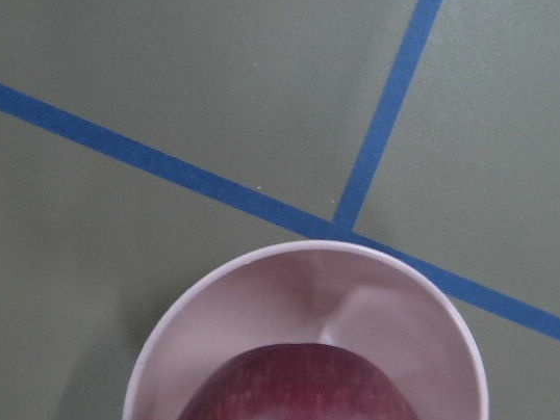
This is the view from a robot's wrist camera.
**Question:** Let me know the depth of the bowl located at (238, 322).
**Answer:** Around 19.0 centimeters

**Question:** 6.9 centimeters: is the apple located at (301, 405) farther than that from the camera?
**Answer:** Yes

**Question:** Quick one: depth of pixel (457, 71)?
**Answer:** Around 21.7 centimeters

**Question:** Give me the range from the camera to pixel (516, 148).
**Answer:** Around 22.3 centimeters

